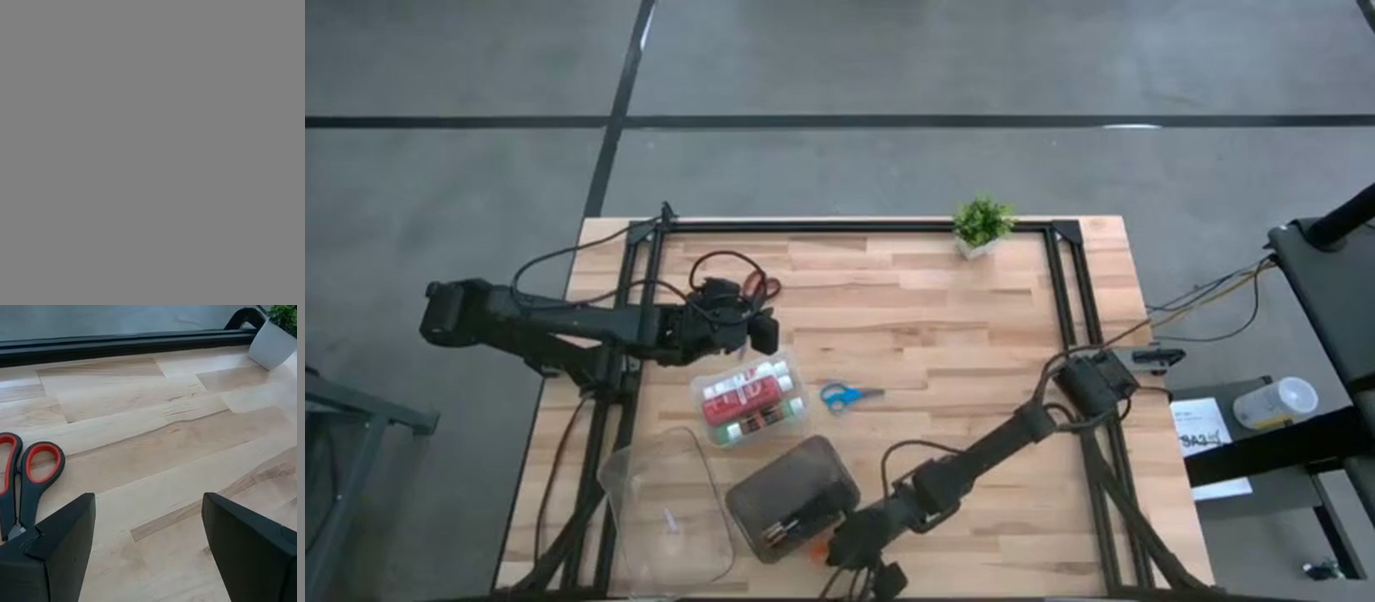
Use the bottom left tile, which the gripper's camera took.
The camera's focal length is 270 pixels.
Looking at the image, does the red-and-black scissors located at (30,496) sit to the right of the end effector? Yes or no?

no

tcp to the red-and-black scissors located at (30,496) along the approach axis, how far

around 107 mm

